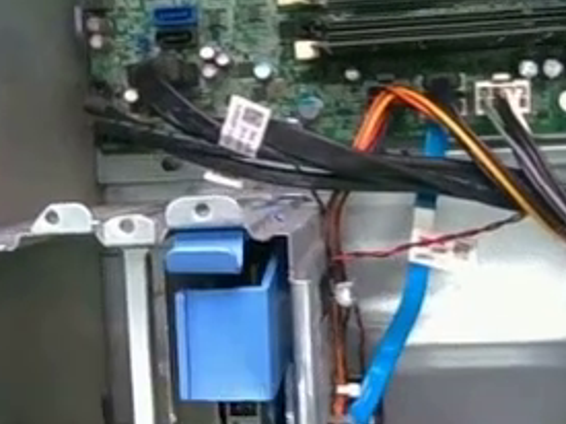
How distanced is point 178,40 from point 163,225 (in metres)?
0.14

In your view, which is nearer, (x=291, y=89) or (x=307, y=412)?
(x=307, y=412)

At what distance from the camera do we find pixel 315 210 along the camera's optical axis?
264mm

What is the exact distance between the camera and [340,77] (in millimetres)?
316

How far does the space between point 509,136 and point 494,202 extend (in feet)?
0.08

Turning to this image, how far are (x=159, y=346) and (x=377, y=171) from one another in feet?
0.32

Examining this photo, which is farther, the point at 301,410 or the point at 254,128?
the point at 254,128

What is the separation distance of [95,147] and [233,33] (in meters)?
0.07

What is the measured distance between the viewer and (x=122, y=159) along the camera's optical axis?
34.0cm

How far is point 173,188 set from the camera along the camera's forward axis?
1.126 feet

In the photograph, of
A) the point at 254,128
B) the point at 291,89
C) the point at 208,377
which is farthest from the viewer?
the point at 291,89

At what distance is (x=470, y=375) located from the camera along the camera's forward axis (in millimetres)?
340

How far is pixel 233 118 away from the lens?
0.25m

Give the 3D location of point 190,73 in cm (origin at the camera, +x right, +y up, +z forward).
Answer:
(-3.5, 5.2, 30.5)

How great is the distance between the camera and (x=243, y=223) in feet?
0.61

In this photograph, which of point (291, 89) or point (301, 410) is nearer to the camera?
point (301, 410)

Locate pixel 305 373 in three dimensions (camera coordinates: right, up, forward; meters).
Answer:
(0.005, -0.039, 0.198)

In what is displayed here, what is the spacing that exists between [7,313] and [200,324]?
89 millimetres

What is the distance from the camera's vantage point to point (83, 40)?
0.32 meters

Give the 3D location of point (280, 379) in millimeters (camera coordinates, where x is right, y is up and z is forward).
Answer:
(-1, -40, 197)

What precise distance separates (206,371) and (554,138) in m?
0.18

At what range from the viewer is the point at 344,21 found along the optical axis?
31.1 cm

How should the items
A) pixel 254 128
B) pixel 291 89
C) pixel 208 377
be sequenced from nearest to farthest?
pixel 208 377
pixel 254 128
pixel 291 89
